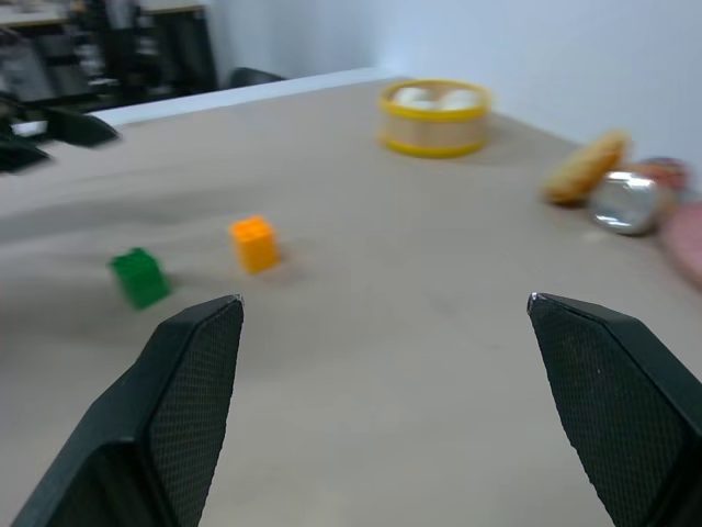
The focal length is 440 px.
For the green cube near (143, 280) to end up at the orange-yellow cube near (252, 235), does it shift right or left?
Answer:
right
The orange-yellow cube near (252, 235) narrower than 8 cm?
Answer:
yes
